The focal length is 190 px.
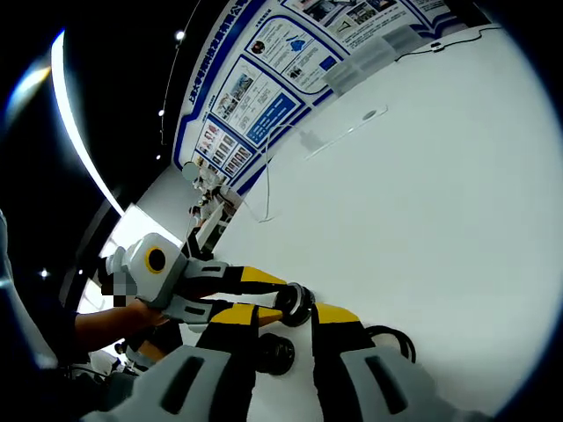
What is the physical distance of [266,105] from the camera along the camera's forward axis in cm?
206.0

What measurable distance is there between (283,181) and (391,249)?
1.392ft

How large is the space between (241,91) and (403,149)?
246.4 centimetres

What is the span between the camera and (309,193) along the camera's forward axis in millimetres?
329

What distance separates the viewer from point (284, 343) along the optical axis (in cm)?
13.6

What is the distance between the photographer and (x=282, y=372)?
0.397ft

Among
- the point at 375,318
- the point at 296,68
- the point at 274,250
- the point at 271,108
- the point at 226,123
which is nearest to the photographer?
the point at 375,318

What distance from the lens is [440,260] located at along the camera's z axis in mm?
90

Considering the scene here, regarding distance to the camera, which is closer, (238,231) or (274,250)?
(274,250)

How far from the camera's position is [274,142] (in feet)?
8.352

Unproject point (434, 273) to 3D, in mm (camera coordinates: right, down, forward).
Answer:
(97, 36, 89)

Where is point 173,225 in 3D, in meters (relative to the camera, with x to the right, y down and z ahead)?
(-2.556, 0.168, 3.739)

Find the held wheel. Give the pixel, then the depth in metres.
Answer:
(295,303), 0.152 metres

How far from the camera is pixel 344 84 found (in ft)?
2.384

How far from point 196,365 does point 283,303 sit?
12.3 centimetres

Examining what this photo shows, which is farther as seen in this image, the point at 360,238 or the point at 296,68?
the point at 296,68

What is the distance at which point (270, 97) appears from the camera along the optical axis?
194.9 centimetres

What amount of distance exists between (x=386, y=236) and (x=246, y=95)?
2521 mm
